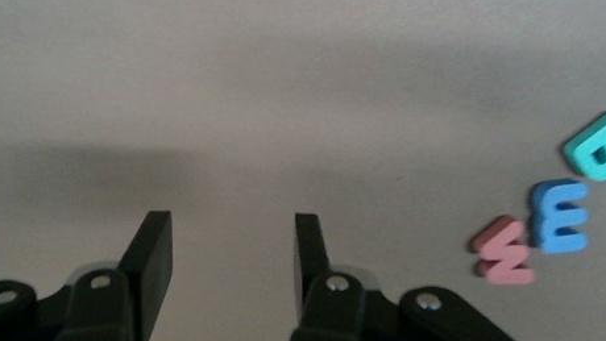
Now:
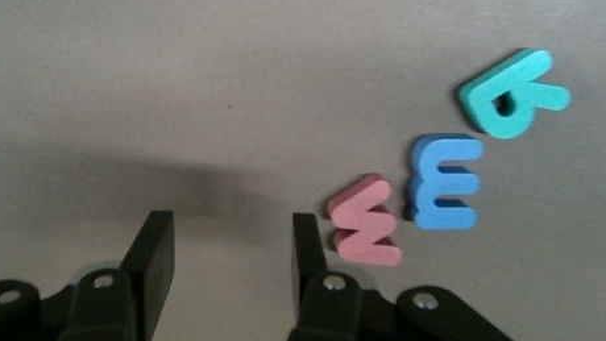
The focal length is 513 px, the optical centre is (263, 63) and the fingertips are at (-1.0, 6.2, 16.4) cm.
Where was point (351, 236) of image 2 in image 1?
[495, 265]
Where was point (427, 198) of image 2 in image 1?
[549, 230]
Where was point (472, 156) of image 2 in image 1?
[580, 195]
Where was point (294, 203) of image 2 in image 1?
[448, 244]
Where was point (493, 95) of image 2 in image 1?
[592, 149]
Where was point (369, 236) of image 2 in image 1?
[509, 263]
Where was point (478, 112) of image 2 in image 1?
[581, 163]
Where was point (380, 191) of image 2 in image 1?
[515, 229]
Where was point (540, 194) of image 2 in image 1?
out of view
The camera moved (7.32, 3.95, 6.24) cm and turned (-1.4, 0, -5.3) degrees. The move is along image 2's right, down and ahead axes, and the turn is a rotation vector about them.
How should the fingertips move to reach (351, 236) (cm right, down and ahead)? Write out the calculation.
Same point in image 1: (495, 265)
Lens distortion: small
With the camera's turn undone = (495, 265) rotated by (1.4, 0, 5.3) degrees = (474, 271)
Parallax in x = 474 - 351 = 123 px
Pixels from centre = 474 - 263 = 211 px
Depth = (focal length × move right - pixels from centre × move ahead) / parallax = (513 × 7.32 - 211 × 6.24) / 123 = (3755.16 - 1316.64) / 123 = 2438.52 / 123 = 19.8 cm
Right of the camera = (x - centre x) × depth / focal length = (351 - 263) × 19.8 / 513 = 3.4 cm
Down from the camera = (y - centre y) × depth / focal length = (236 - 63) × 19.8 / 513 = 6.7 cm
Offset = (right, down, depth) - fingertips = (3.4, 6.7, 19.8) - (-1.0, 6.2, 16.4) = (4.4, 0.5, 3.4) cm
Between the fingers? no
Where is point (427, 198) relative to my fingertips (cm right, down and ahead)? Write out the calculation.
Same point in image 1: (549, 230)
Lens distortion: small
With the camera's turn undone = (549, 230) rotated by (1.4, 0, 5.3) degrees = (531, 242)
Parallax in x = 531 - 427 = 104 px
Pixels from centre = 531 - 263 = 268 px
Depth = (focal length × move right - pixels from centre × move ahead) / parallax = (513 × 7.32 - 268 × 6.24) / 104 = (3755.16 - 1672.32) / 104 = 2082.84 / 104 = 20.0 cm
Right of the camera = (x - centre x) × depth / focal length = (427 - 263) × 20.0 / 513 = 6.4 cm
Down from the camera = (y - centre y) × depth / focal length = (198 - 63) × 20.0 / 513 = 5.3 cm
Offset = (right, down, depth) - fingertips = (6.4, 5.3, 20.0) - (-1.0, 6.2, 16.4) = (7.4, -0.9, 3.6) cm
Between the fingers? no
